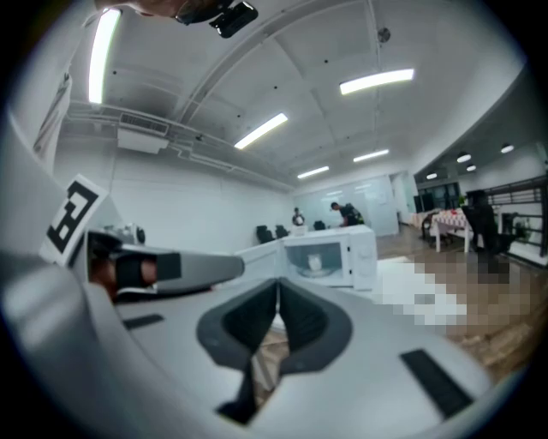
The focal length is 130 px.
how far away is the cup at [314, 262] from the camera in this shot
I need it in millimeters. 645 mm
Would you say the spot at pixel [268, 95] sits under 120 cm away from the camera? No
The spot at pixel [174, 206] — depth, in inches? 100 in
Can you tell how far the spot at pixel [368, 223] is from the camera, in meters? 4.43 m
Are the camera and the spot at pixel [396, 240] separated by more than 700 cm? No
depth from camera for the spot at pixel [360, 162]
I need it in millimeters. 4537 mm
